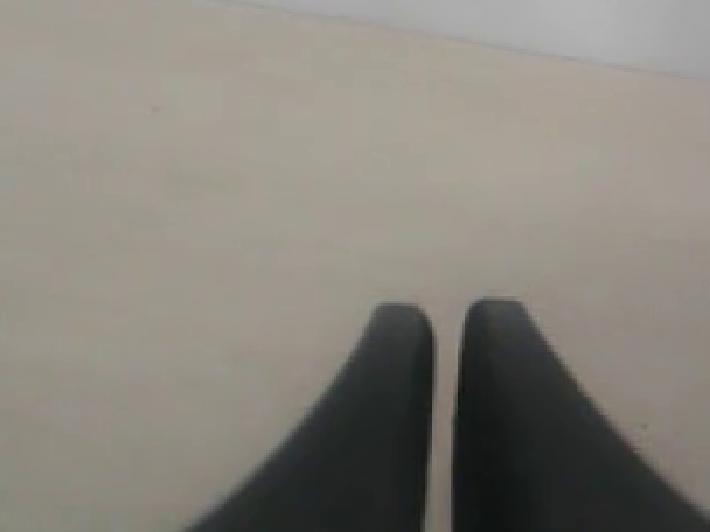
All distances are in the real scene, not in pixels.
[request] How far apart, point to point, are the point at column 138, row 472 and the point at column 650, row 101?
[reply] About 40.6 cm apart.
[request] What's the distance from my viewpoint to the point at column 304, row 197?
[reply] The depth is 53.5 cm.
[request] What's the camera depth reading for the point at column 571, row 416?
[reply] The depth is 9.2 cm.
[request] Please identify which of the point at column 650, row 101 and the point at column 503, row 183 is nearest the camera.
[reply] The point at column 503, row 183 is nearer.
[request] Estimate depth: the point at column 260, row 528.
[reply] The camera is 7.5 cm from the point at column 260, row 528.
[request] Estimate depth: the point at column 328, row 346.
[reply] 45.2 cm from the camera.
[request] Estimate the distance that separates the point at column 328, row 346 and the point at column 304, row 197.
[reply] Around 10.4 cm, point to point.
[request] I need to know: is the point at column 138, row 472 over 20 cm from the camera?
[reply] Yes
